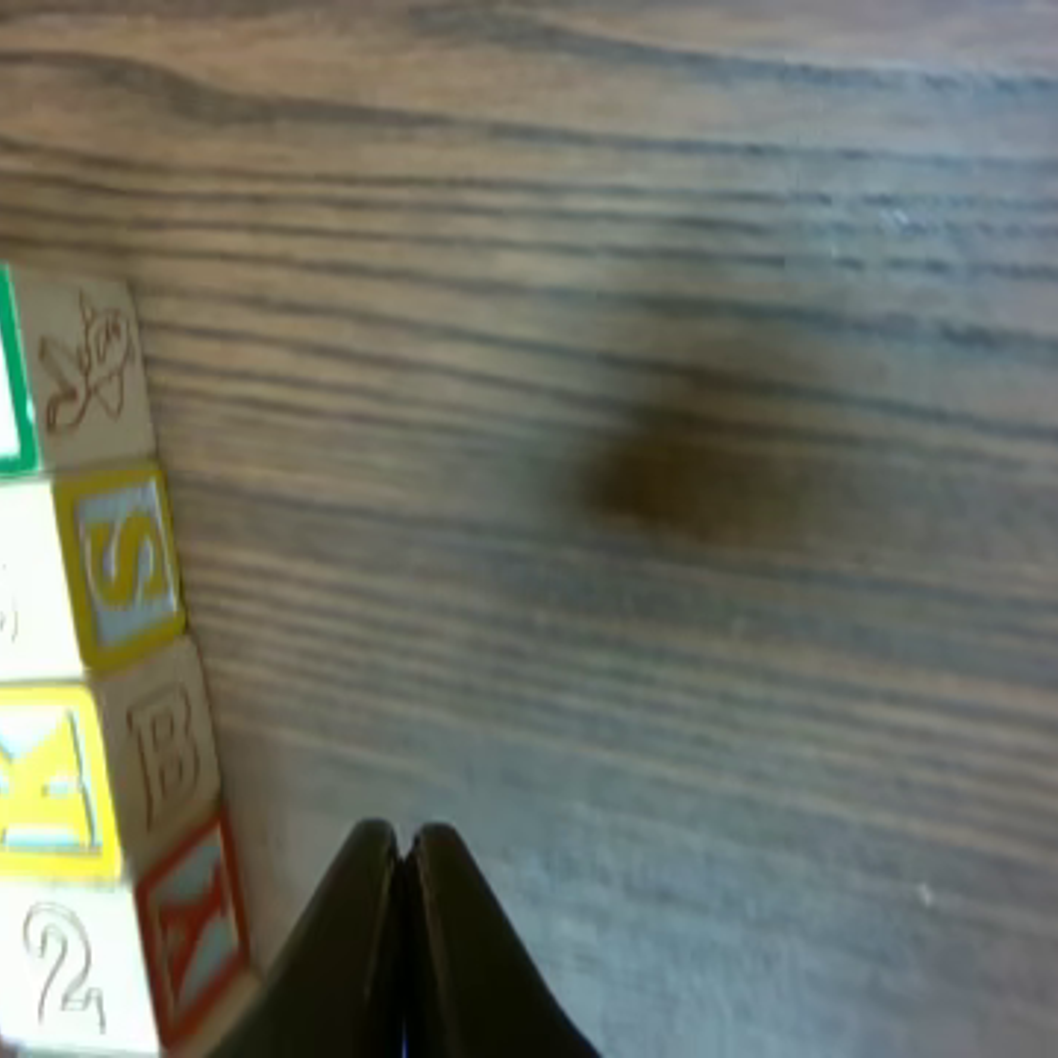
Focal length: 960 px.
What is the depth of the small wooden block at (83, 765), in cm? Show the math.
Physical span ≈ 3.0 cm
Edge pixels: (66, 685), (109, 880)
Span in pixels = √((109 - 66)² + (880 - 685)²) = 200 px
Depth = focal length × physical span / span in pixels = 960 × 3.0 / 200 = 14.4 cm
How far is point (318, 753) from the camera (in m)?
0.161
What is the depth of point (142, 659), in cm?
15.0
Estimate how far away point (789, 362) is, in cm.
13.0
